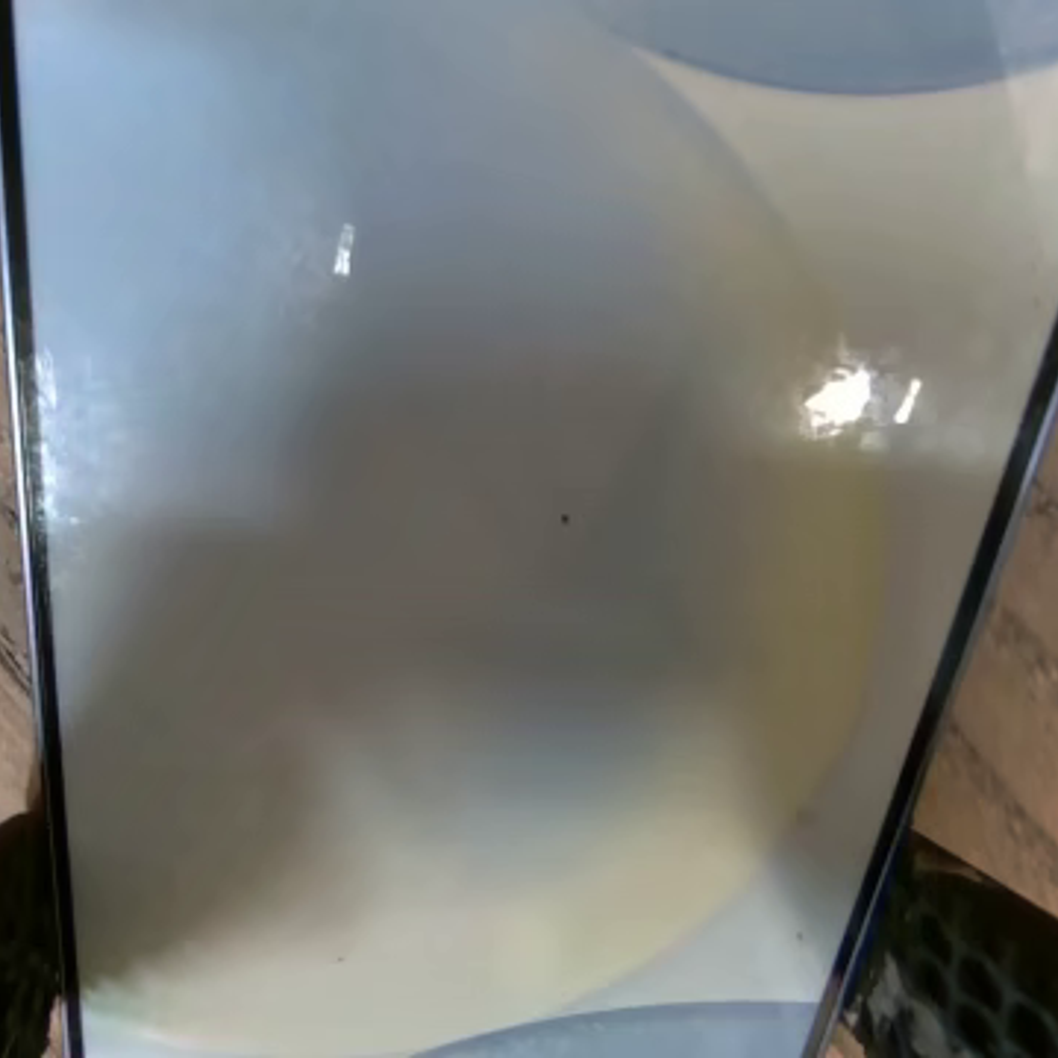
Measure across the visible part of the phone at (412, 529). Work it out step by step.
True size ≈ 8.3 cm
Opposite edges: (24, 529), (1006, 529)
Apparent size = 1006 - 24 = 982 px
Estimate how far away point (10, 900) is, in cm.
8.3
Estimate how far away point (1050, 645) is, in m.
0.090
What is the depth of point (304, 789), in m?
0.086
